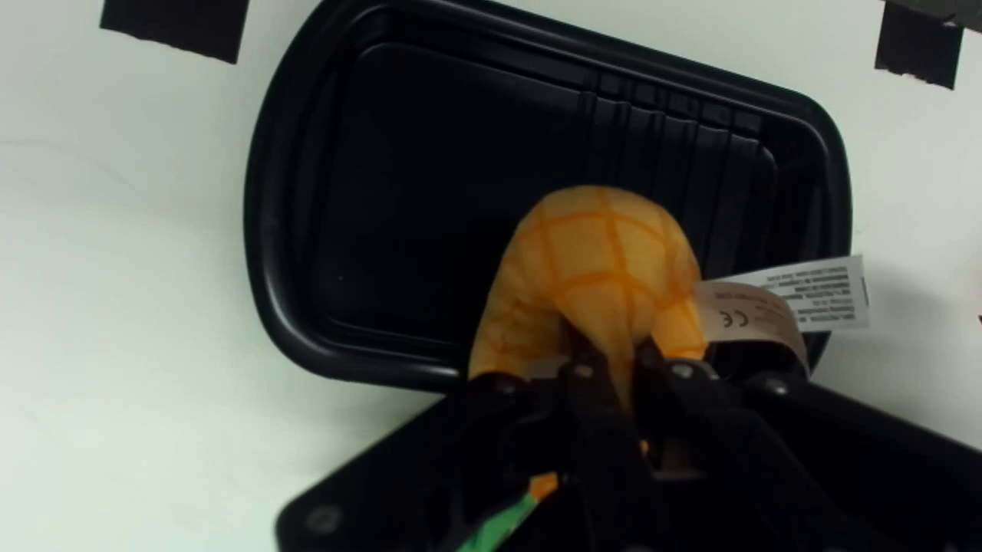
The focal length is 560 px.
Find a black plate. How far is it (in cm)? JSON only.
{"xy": [430, 192], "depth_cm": 23.9}
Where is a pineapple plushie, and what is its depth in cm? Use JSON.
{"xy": [594, 253], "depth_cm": 15.9}
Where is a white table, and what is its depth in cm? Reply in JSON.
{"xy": [116, 269], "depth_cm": 21.7}
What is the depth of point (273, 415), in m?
0.230
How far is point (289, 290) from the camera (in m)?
0.215
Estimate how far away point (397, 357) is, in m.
0.217
